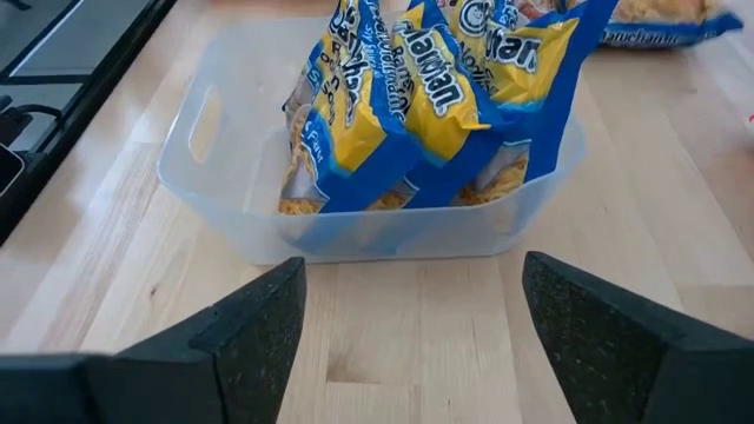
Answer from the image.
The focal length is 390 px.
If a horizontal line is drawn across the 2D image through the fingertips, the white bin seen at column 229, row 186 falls above it.
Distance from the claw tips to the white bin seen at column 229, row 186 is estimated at 198 mm.
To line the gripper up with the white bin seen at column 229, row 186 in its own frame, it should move 114 mm left and 21 mm down.
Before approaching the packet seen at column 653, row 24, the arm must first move 215 mm right and 91 mm up.
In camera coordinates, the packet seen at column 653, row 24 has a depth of 313 mm.
